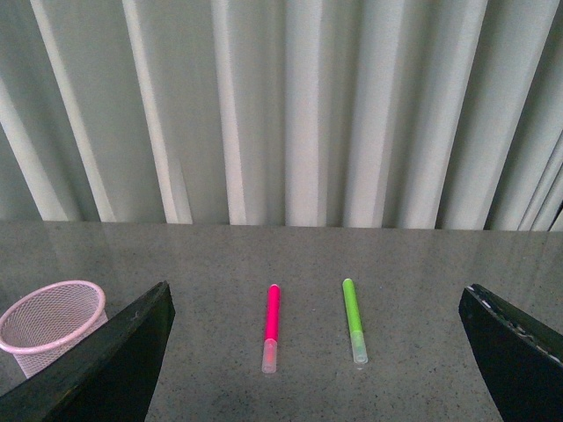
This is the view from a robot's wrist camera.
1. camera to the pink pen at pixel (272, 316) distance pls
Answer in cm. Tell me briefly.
The camera is 43.3 centimeters from the pink pen at pixel (272, 316).
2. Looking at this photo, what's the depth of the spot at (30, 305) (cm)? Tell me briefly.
Depth: 34.5 centimeters.
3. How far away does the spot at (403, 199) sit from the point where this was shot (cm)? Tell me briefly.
65.6 centimeters, roughly.
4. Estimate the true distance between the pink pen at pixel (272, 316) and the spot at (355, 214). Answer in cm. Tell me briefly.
About 29.7 centimeters.
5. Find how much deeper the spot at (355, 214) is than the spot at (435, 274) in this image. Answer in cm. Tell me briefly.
It's 12.3 centimeters farther away.
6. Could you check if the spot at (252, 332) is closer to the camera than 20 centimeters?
No.
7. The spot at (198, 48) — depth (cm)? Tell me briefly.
Roughly 53.8 centimeters from the viewpoint.
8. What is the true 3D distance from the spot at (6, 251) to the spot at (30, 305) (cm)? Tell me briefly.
Somewhere around 33.3 centimeters.
